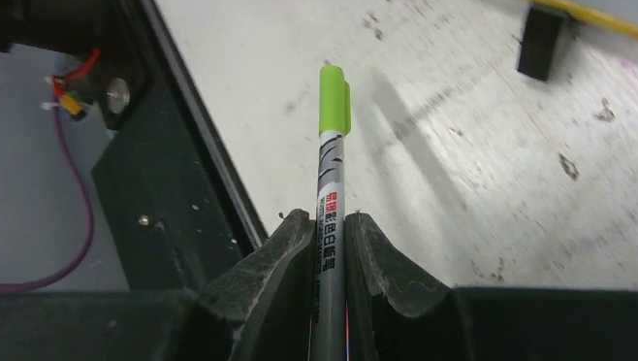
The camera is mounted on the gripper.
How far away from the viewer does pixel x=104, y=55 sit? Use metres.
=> Estimated at 0.363 metres.
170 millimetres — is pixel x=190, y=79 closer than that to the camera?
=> no
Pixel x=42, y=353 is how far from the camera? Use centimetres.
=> About 3.0 centimetres from the camera.
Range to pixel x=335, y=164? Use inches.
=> About 6.2 inches.
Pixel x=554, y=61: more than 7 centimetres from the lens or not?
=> yes
